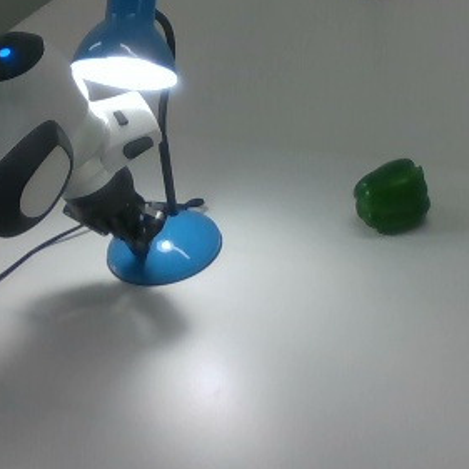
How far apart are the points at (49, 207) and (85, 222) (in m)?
0.226
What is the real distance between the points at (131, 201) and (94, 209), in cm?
4.3
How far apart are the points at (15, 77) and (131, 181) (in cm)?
22.3
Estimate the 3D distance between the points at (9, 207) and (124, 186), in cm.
19.0
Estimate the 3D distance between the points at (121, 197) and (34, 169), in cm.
17.9
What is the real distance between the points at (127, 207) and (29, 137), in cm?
20.6
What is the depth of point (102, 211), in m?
1.048
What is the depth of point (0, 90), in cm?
87.4
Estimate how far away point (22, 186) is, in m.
0.875
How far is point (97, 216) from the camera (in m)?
1.054
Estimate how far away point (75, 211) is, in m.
1.057
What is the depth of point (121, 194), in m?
1.048
